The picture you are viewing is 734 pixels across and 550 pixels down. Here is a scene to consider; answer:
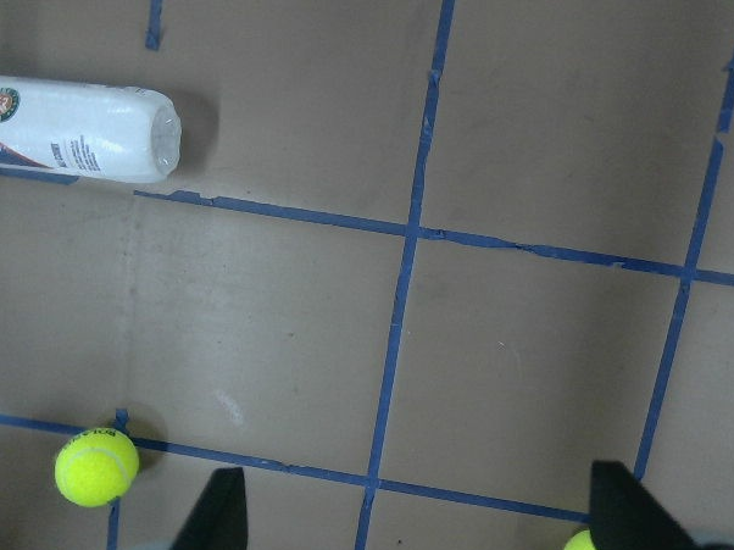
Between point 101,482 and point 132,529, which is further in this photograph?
point 132,529

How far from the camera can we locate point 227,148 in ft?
1.62

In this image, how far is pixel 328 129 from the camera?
48.3 centimetres

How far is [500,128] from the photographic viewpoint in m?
0.47

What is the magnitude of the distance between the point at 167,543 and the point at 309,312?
28.0cm

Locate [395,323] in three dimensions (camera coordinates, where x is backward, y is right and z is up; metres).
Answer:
(-0.507, 0.026, -0.044)

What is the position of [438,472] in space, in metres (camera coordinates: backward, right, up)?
(-0.528, 0.067, -0.185)

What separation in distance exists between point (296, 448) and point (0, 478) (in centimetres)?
30.6

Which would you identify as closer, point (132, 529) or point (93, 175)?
point (93, 175)

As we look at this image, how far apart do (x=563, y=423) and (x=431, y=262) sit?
191mm

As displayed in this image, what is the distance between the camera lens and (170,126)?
0.47 meters

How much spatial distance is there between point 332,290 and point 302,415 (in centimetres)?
12.3

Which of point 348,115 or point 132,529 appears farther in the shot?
point 132,529

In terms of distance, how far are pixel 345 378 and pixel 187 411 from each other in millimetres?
156

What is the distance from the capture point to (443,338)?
50.5cm

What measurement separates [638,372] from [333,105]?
35.5 cm

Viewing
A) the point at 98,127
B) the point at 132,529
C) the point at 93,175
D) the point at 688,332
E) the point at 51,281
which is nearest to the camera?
the point at 98,127

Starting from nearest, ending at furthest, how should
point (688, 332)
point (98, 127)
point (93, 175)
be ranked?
point (98, 127)
point (93, 175)
point (688, 332)

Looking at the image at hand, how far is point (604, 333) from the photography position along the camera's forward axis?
492mm

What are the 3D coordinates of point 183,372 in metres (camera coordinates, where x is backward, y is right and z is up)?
(-0.532, -0.172, -0.092)

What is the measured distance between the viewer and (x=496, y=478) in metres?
0.52

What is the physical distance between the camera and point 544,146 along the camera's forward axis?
470mm

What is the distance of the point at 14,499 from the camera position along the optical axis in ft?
1.88
